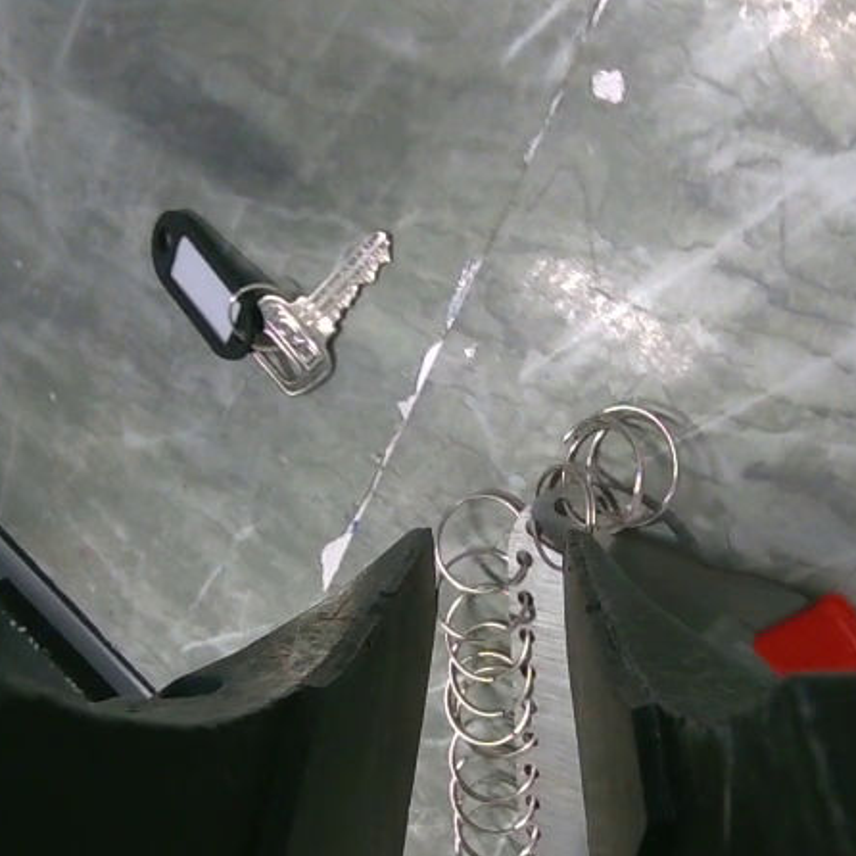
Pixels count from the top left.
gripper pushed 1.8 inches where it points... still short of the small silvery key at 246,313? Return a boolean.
true

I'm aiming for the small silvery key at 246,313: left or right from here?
Looks like left.

